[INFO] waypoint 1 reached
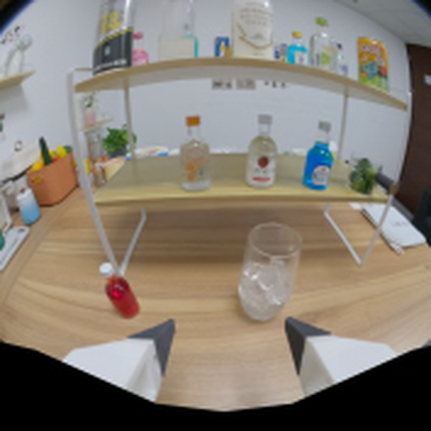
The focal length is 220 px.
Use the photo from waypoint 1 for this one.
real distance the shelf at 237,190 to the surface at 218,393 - 10.4 in.
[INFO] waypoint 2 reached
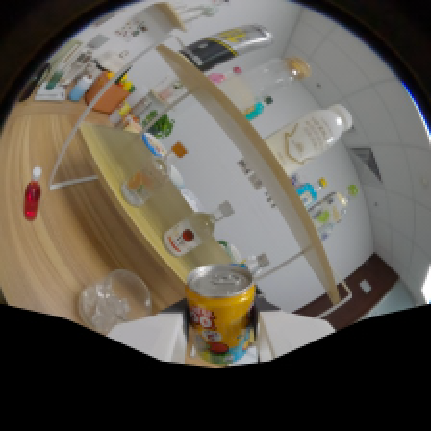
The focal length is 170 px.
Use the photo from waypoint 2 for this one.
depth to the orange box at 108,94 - 16.8 in.
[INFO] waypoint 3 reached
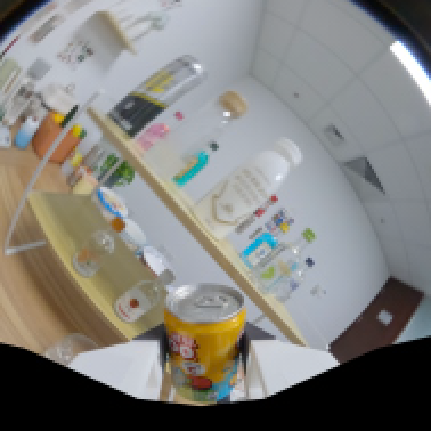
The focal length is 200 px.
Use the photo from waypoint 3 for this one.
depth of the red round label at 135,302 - 8.6 in.
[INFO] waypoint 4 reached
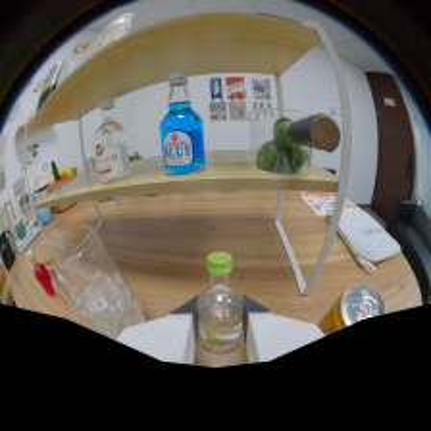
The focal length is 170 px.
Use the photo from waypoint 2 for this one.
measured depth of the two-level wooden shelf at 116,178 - 7.7 in.
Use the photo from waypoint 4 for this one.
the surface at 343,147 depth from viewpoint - 3.8 in.
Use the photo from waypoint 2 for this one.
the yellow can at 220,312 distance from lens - 3.3 in.
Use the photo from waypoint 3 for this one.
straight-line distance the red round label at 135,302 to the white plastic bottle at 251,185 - 7.8 in.
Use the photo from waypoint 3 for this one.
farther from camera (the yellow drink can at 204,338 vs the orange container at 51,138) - The orange container.
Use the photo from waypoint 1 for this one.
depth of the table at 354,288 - 12.2 in.
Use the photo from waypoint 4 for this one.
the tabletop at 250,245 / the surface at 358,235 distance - 9.5 in.
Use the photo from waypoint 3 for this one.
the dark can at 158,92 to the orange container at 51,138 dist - 23.9 in.
